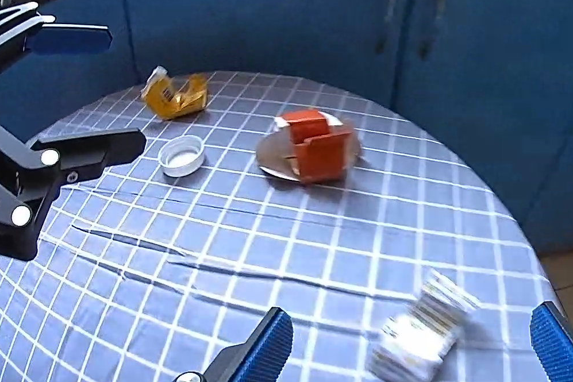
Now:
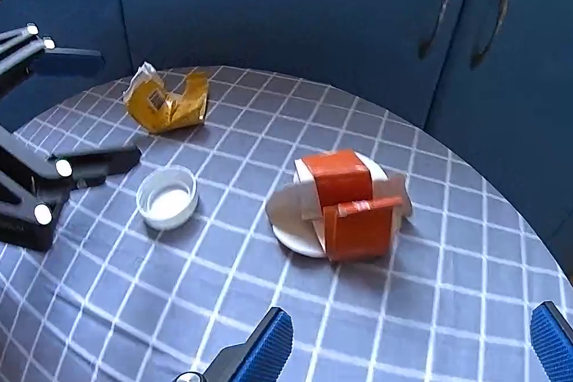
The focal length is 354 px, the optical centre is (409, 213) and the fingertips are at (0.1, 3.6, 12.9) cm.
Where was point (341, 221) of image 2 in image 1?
[308, 151]
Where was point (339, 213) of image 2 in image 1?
[306, 144]
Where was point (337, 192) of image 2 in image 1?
[304, 132]
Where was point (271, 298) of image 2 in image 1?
[258, 210]
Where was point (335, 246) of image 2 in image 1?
[305, 172]
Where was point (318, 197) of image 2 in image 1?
[291, 139]
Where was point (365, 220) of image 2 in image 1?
[325, 149]
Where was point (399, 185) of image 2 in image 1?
[350, 128]
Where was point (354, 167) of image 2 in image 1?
[317, 117]
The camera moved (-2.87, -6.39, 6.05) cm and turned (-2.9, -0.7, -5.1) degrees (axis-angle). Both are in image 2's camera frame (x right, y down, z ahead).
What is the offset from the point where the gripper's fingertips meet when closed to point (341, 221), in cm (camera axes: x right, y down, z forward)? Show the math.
Match in image 1: (308, 151)
Lens distortion: small
Corrected for the turn = (308, 151) rotated by (2.9, 0.7, 5.1) degrees = (318, 124)
Disparity in y = 124 - 221 = -97 px
Pixels from centre = 124 - 213 = -89 px
Depth = (focal length * move down - pixels from centre * move ahead) / disparity = (354 * (-6.39) - (-89) * 6.05) / (-97) = (-2262.06 - (-538.45)) / (-97) = -1723.61 / (-97) = 17.8 cm
Right of the camera = (x - centre x) * depth / focal length = (341 - 409) * 17.8 / 354 = -3.4 cm
Down from the camera = (y - centre y) * depth / focal length = (221 - 213) * 17.8 / 354 = 0.4 cm
Offset = (right, down, depth) - fingertips = (-3.4, 0.4, 17.8) - (0.1, 3.6, 12.9) = (-3.5, -3.2, 4.9) cm
Between the fingers? no
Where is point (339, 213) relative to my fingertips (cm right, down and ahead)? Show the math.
Match in image 1: (306, 144)
Lens distortion: small
Corrected for the turn = (306, 144) rotated by (2.9, 0.7, 5.1) degrees = (317, 117)
Disparity in y = 117 - 213 = -96 px
Pixels from centre = 117 - 213 = -96 px
Depth = (focal length * move down - pixels from centre * move ahead) / disparity = (354 * (-6.39) - (-96) * 6.05) / (-96) = (-2262.06 - (-580.8)) / (-96) = -1681.26 / (-96) = 17.5 cm
Right of the camera = (x - centre x) * depth / focal length = (339 - 409) * 17.5 / 354 = -3.5 cm
Down from the camera = (y - centre y) * depth / focal length = (213 - 213) * 17.5 / 354 = 0.0 cm
Offset = (right, down, depth) - fingertips = (-3.5, 0.0, 17.5) - (0.1, 3.6, 12.9) = (-3.6, -3.6, 4.6) cm
Between the fingers? no
